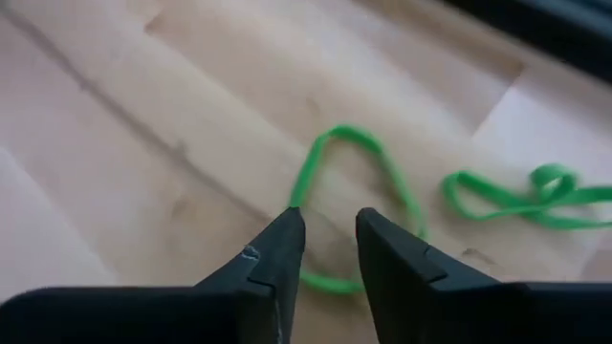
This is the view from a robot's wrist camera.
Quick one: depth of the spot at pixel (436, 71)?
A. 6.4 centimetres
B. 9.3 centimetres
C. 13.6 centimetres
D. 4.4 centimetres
C

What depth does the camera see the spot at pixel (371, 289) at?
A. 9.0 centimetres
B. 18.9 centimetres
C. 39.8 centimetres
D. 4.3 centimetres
A

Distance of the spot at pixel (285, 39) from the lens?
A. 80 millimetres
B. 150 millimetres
B

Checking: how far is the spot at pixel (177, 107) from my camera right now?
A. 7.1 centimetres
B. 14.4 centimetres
B

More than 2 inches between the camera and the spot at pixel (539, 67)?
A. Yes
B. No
A

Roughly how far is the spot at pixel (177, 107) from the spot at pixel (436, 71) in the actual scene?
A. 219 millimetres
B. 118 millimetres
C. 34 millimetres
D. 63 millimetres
B

